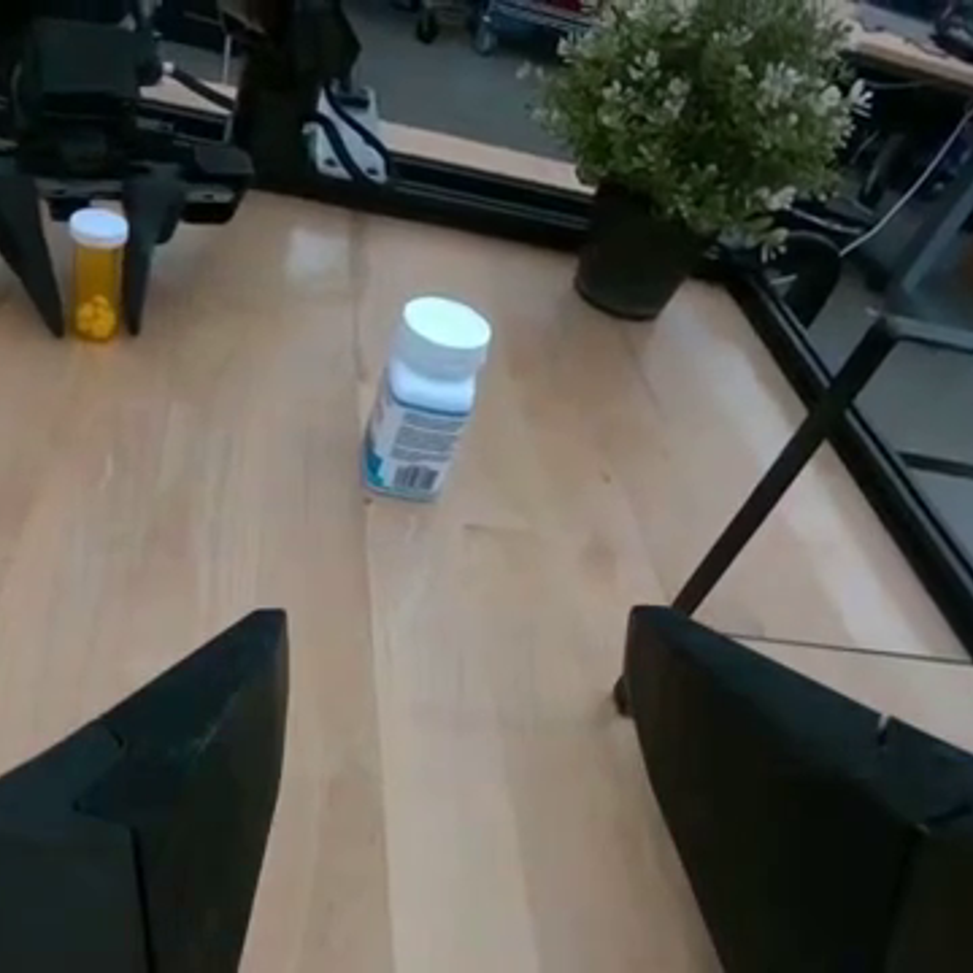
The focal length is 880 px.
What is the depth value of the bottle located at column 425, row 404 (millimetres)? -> around 373 millimetres
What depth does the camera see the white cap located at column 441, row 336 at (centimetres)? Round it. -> around 36 centimetres
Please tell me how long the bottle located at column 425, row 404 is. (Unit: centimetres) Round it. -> around 9 centimetres
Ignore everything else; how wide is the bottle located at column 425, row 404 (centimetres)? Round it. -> around 4 centimetres
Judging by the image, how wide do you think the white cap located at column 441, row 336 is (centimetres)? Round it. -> around 3 centimetres
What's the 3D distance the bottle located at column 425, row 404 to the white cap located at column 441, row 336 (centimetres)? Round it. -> around 3 centimetres
